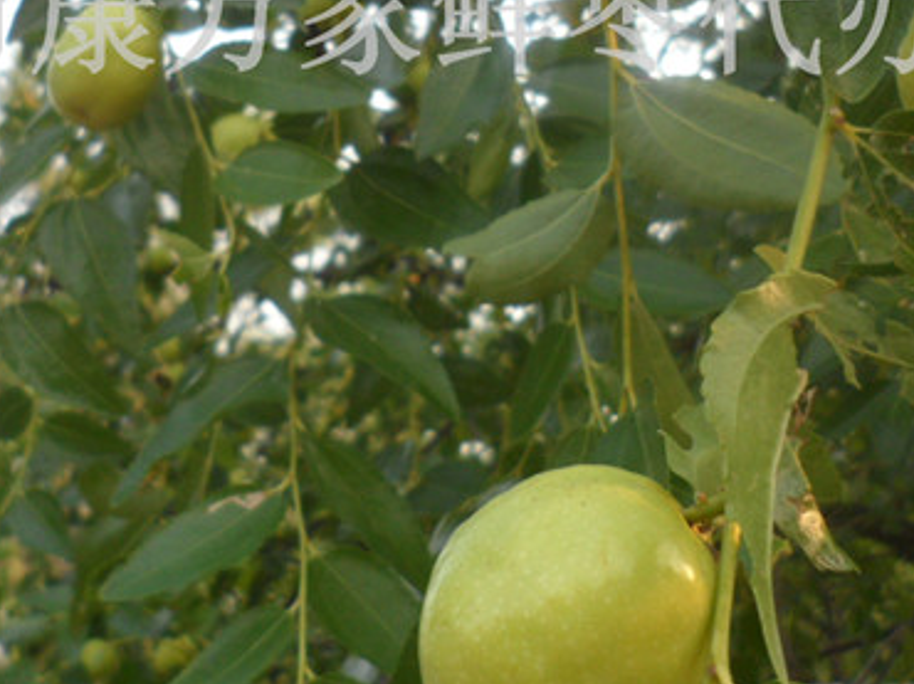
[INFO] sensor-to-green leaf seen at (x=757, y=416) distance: 0.190m
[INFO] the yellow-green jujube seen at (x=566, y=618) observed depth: 0.197m
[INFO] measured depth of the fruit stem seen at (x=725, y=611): 0.195m
